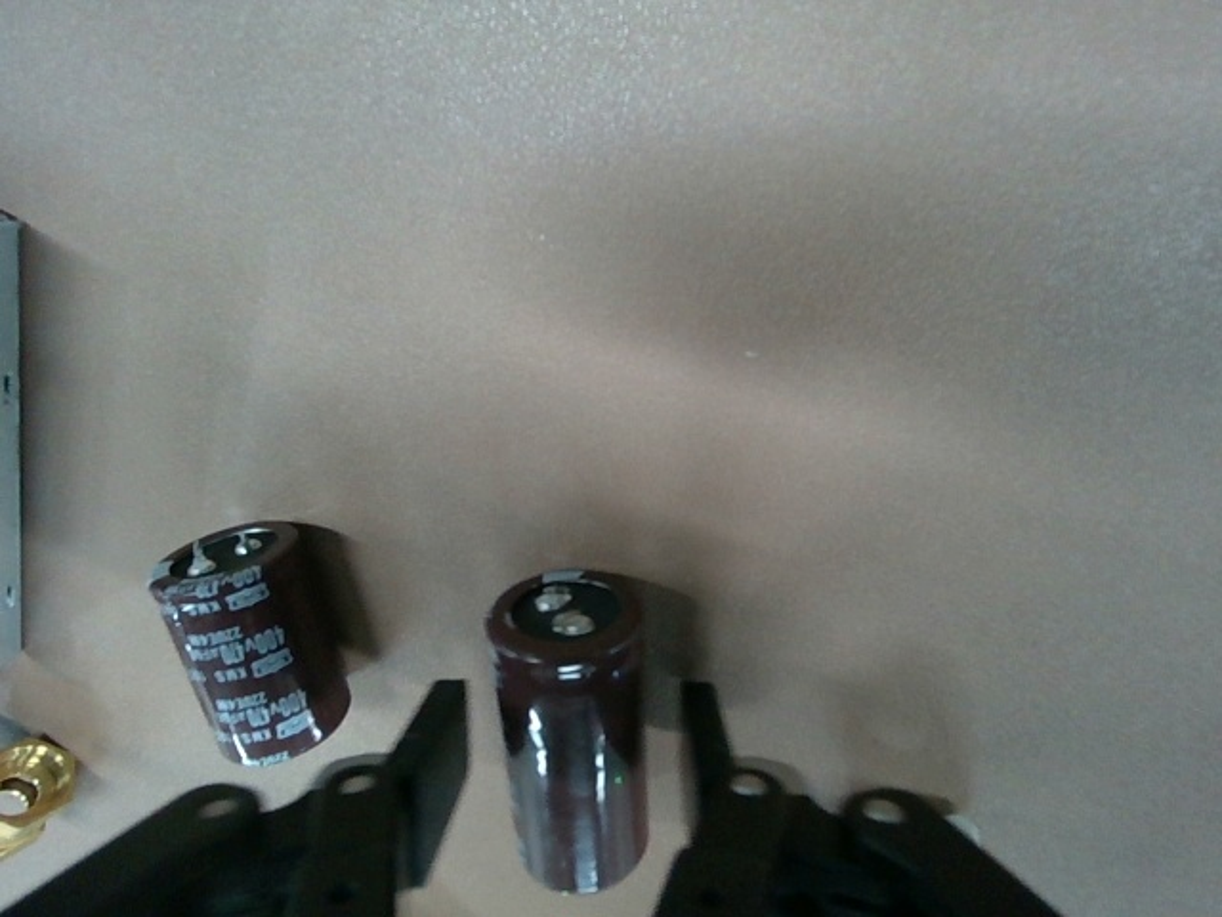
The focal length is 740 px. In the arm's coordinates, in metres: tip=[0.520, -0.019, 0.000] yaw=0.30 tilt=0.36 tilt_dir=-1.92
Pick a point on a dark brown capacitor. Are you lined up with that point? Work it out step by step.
Dark brown capacitor: pixel (568, 738)
Where the gripper would land: (570, 746)
Error right in the image ~ 0.007 m
Error up in the image ~ 0.024 m
Image right, in the arm's axes = (cos(yaw), sin(yaw)) = (cos(0.30), sin(0.30)) = (0.955, 0.296)
Image up, in the arm's axes = (-sin(yaw), cos(yaw)) = (-0.296, 0.955)
Move = error right * image right + error up * image up = 0.007 * (0.955, 0.296) + 0.024 * (-0.296, 0.955) = (0.000, 0.025) m
Target = tip + move = (0.520, -0.019) + (0.000, 0.025) = (0.520, 0.006) m
Distance to move = sqrt(0.000**2 + 0.025**2) = 0.025 m
Lined up (within 0.02 m)? 0.025 >= 0.02, so no
